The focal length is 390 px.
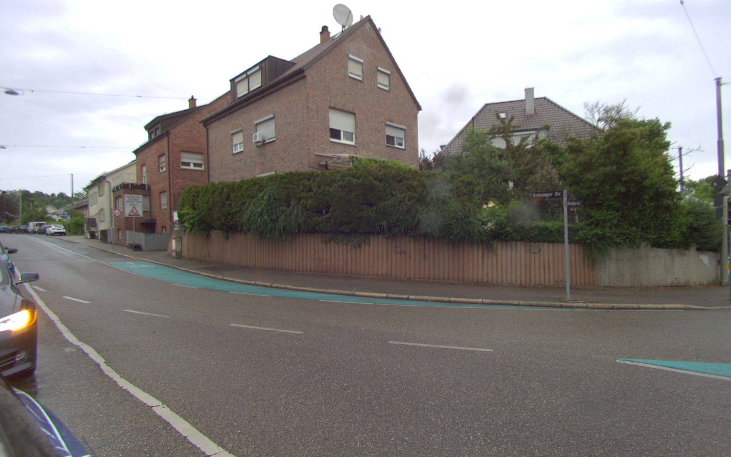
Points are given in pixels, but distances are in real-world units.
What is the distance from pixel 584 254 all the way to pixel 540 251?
1.66 m

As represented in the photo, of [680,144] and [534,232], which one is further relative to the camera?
[680,144]

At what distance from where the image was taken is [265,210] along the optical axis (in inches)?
617

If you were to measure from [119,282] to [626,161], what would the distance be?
58.2 ft

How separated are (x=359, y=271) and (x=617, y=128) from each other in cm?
1007

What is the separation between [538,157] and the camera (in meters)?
27.3

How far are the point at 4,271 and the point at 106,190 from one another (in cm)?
4168

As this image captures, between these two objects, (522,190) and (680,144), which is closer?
(680,144)

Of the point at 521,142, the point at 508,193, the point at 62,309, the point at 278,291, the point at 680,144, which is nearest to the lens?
the point at 62,309

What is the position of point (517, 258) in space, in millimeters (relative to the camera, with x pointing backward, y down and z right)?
(-14276, 1079, 5523)

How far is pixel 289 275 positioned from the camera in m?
15.3

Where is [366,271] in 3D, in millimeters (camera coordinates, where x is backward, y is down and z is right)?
(-14898, 1615, 30)

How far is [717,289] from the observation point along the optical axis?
15286 mm

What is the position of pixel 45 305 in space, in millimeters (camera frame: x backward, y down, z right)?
(-8646, 1681, -7180)

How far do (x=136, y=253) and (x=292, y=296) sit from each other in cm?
2202

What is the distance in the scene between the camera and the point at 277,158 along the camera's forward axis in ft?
64.4

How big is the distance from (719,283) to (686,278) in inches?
112

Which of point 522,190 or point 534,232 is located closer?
point 534,232

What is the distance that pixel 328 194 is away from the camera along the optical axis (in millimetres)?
14819

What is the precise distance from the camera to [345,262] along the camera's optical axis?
1515 centimetres

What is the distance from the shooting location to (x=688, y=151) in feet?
49.1

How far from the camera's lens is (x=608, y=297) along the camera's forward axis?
11.6 m

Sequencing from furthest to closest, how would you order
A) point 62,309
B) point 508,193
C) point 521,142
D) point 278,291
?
point 521,142, point 508,193, point 278,291, point 62,309
